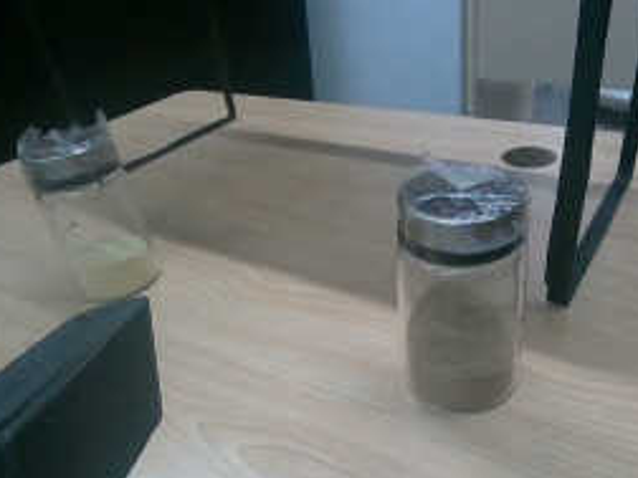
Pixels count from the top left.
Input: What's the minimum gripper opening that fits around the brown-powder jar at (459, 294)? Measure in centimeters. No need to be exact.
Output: 6 cm, roughly.
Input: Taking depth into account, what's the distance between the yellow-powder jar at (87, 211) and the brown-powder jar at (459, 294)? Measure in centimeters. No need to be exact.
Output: Approximately 27 cm.
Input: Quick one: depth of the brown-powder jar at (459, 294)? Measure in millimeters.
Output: Approximately 252 mm.
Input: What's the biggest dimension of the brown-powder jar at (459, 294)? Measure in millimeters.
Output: 128 mm, roughly.
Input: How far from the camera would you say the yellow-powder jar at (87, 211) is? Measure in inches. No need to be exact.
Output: The depth is 15 in.
